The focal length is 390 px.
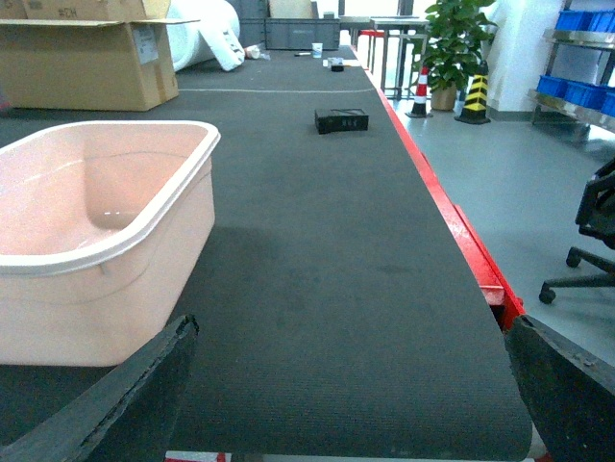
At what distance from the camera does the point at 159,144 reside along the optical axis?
0.521 metres

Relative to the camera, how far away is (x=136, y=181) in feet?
1.791

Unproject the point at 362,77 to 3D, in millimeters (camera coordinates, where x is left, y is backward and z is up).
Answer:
(-226, -1799, 756)

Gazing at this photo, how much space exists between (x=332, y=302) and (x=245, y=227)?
211mm

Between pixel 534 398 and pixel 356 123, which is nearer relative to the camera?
pixel 534 398

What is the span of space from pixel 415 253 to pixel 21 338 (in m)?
0.433

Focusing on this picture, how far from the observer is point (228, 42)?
1.971 m

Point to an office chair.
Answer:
(596, 231)

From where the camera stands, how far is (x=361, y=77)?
1.799 metres

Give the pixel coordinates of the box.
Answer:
[107,241]

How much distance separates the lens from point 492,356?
36.9 centimetres

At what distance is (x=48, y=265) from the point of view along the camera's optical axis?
0.246 m

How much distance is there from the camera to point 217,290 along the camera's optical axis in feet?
1.486

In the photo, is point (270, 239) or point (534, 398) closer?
point (534, 398)

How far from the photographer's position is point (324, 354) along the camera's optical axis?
0.373 meters

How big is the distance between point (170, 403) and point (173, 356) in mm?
11

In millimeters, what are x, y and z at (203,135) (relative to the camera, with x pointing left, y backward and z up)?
(147, -506, 136)

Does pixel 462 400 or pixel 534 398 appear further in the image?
pixel 462 400

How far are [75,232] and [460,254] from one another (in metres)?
0.529
